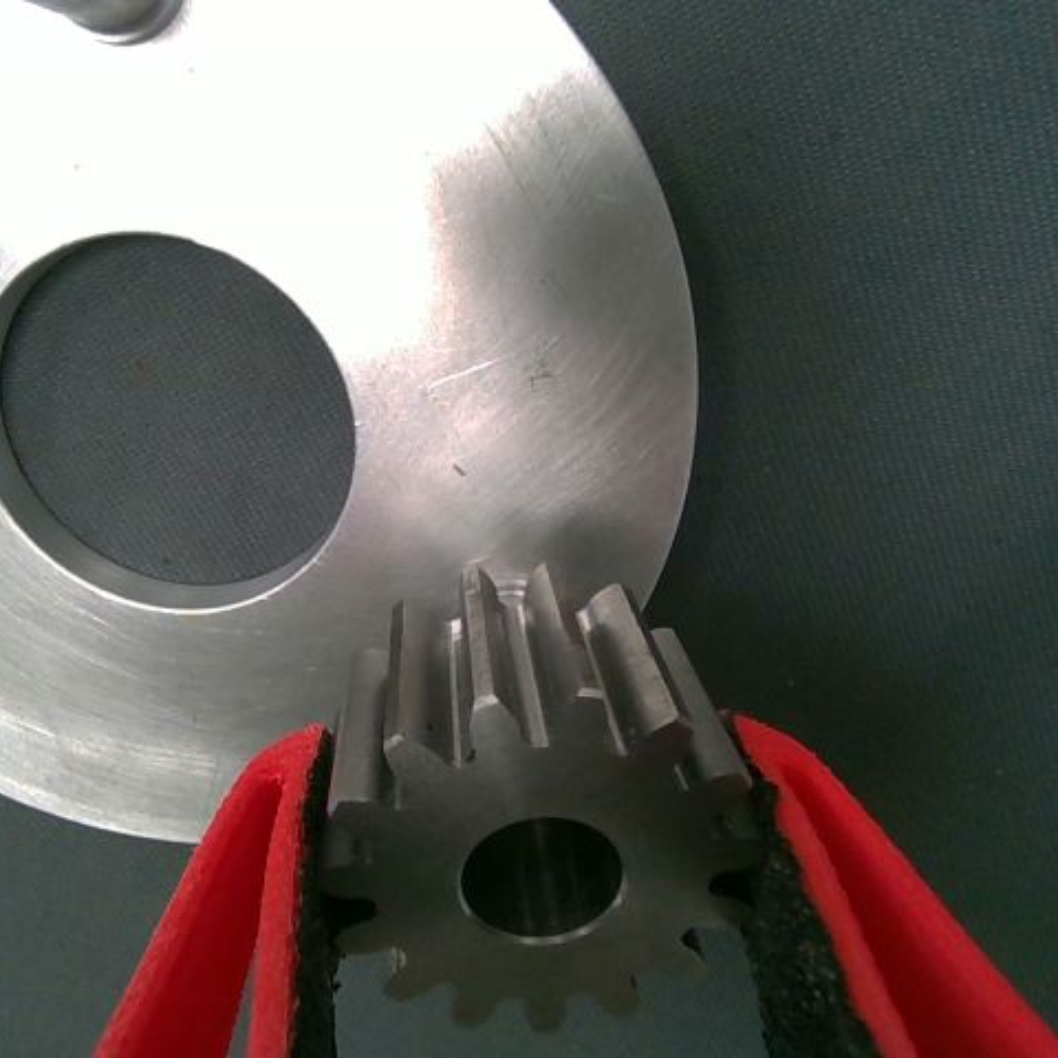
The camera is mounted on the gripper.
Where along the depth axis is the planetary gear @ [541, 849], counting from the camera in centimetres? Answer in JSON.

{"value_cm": 8.7}

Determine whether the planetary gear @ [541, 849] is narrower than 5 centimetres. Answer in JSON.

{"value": true}

